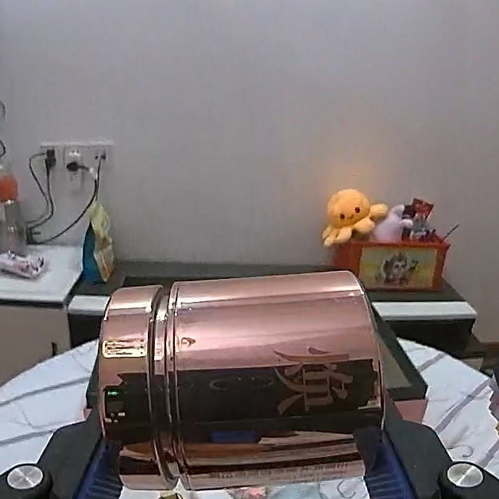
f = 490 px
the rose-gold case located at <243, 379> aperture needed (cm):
5.3
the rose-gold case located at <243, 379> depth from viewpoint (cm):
8.7
